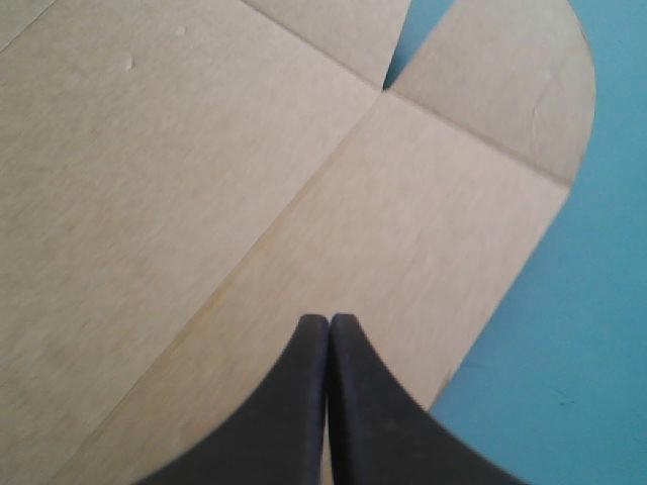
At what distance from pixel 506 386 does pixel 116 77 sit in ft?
0.814

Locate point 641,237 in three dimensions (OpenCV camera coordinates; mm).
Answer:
(155, 9, 245)

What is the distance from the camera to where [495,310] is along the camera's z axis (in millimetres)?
228

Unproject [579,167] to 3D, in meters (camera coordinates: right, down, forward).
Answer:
(0.133, -0.027, 0.261)

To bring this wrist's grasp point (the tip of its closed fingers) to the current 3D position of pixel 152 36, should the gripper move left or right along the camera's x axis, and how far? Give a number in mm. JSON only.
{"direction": "left", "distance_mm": 98}

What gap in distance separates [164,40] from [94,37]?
0.039 metres

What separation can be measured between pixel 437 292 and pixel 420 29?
16.9cm

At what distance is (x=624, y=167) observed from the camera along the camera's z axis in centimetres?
26.4

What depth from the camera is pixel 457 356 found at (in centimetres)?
21.2

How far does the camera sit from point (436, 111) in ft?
0.881

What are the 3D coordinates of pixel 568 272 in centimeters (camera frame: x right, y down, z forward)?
(11.6, 2.5, 23.7)

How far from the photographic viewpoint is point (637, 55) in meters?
0.303

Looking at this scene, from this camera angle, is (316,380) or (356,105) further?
(356,105)

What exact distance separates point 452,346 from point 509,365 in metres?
0.027

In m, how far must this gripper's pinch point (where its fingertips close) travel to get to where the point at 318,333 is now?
0.019

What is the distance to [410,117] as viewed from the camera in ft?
0.874

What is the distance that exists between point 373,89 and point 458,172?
67 millimetres

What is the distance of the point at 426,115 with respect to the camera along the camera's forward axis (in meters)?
0.267

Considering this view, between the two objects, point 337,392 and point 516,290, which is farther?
point 516,290

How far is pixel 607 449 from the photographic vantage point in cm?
20.4

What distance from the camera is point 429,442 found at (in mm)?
70

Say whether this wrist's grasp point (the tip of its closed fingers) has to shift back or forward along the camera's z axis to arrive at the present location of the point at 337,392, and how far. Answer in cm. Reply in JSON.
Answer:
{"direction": "back", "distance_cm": 2.9}

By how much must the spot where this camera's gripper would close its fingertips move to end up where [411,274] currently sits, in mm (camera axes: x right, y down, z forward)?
(39, -7, 104)

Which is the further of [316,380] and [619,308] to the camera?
[619,308]

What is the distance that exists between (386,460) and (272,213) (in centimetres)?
18.3
